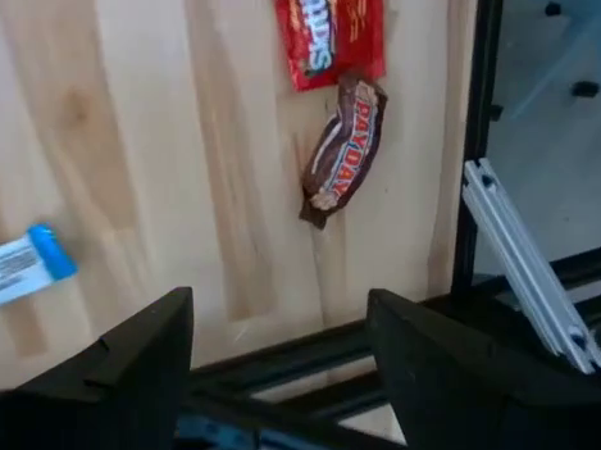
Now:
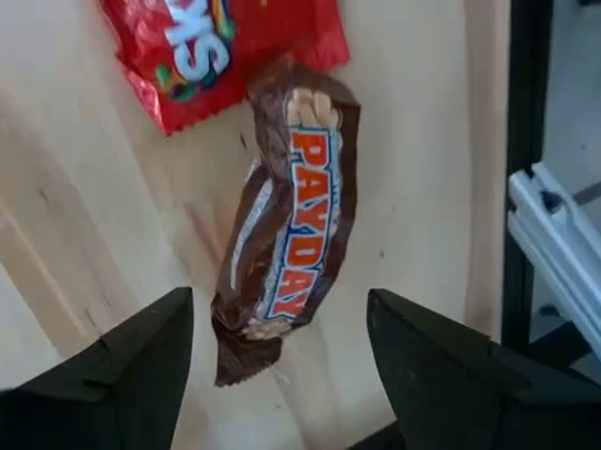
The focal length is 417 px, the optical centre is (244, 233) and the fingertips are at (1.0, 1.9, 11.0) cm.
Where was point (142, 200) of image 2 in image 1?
[273, 124]
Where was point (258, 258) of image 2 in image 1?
[331, 155]
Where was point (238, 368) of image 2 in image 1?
[307, 216]
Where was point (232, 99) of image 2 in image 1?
[328, 82]
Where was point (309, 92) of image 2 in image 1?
[365, 84]
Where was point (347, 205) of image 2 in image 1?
[375, 140]
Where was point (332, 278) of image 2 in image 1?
[362, 178]
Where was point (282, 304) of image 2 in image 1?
[336, 184]
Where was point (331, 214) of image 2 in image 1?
[367, 143]
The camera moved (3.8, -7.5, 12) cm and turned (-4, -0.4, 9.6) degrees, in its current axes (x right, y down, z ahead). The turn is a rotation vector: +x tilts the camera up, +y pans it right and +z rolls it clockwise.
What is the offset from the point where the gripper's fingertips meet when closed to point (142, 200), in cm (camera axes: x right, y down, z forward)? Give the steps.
Same point in image 1: (273, 124)
Lens distortion: small
With the camera's turn undone = (273, 124) rotated by (4, 0.4, -9.6) degrees = (255, 89)
Shift in x = 255 - 142 = 113 px
Pixels from centre = 255 - 244 = 11 px
Depth = (focal length * move right - pixels from centre * move ahead) / shift = (417 * 3.8 - 11 * 12) / 113 = (1584.6 - 132) / 113 = 1452.6 / 113 = 12.9 cm
Right of the camera = (x - centre x) * depth / focal length = (142 - 244) * 12.9 / 417 = -3.2 cm
Down from the camera = (y - centre y) * depth / focal length = (200 - 233) * 12.9 / 417 = -1.0 cm
From the fingertips = (right, down, depth) - fingertips = (-3.2, -1.0, 12.9) - (1.0, 1.9, 11.0) = (-4.2, -2.9, 1.9) cm
Between the fingers? no
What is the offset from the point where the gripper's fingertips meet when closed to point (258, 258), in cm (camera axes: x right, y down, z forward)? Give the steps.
Same point in image 1: (331, 155)
Lens distortion: small
With the camera's turn undone = (331, 155) rotated by (4, 0.4, -9.6) degrees = (319, 110)
Shift in y = 110 - 258 = -148 px
Pixels from centre = 110 - 233 = -123 px
Depth = (focal length * move down - pixels from centre * move ahead) / shift = (417 * (-7.5) - (-123) * 12) / (-148) = (-3127.5 - (-1476)) / (-148) = -1651.5 / (-148) = 11.2 cm
Right of the camera = (x - centre x) * depth / focal length = (258 - 244) * 11.2 / 417 = 0.4 cm
Down from the camera = (y - centre y) * depth / focal length = (258 - 233) * 11.2 / 417 = 0.7 cm
From the fingertips = (right, down, depth) - fingertips = (0.4, 0.7, 11.2) - (1.0, 1.9, 11.0) = (-0.6, -1.2, 0.2) cm
Between the fingers? maybe
